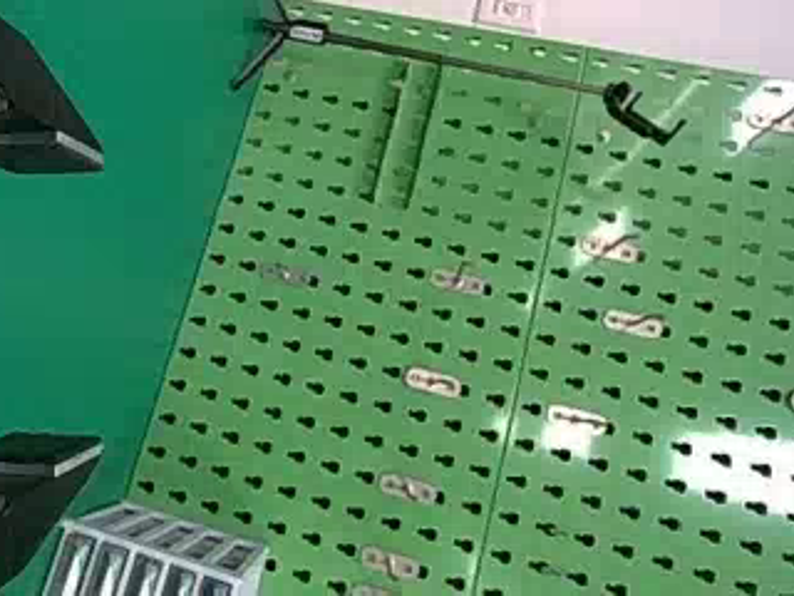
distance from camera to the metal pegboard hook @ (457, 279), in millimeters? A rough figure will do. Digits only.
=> 784
